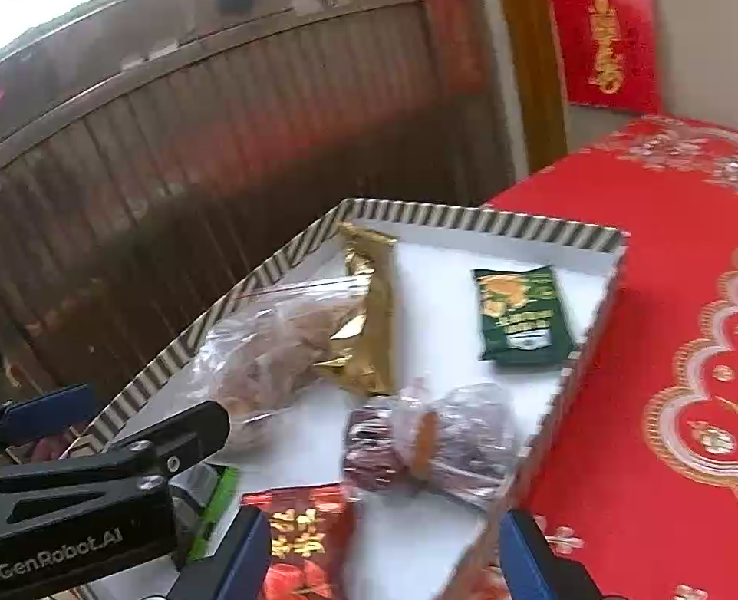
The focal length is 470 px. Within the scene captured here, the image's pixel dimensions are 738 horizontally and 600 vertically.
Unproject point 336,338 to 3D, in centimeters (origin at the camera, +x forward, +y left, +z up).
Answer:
(25.2, 1.7, -2.1)

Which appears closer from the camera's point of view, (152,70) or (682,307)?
(682,307)

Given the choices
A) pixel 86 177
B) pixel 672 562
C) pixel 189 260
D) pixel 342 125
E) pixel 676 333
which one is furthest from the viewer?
pixel 342 125

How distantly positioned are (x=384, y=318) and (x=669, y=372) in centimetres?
15.8

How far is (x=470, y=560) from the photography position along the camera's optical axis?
13.7cm

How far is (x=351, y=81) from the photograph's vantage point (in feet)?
1.73

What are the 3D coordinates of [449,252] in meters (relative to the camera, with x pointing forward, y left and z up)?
(0.341, -0.058, 0.036)

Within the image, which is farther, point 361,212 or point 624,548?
point 361,212

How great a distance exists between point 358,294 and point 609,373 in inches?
5.77

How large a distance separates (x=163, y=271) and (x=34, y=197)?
0.16 m

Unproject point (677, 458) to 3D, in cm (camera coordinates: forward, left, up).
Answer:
(17.0, -13.9, -6.4)

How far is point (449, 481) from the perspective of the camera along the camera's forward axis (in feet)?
0.56

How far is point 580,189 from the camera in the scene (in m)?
0.40

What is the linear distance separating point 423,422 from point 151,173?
377 millimetres

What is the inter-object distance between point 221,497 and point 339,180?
42.4cm

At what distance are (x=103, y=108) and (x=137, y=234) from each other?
133 millimetres

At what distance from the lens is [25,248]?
354 mm

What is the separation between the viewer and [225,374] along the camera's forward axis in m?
0.23

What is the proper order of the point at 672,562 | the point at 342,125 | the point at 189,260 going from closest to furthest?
the point at 672,562 → the point at 189,260 → the point at 342,125

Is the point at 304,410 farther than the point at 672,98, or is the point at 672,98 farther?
the point at 672,98

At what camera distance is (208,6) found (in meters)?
0.39

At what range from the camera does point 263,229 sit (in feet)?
1.70

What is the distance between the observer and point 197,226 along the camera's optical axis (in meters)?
0.47
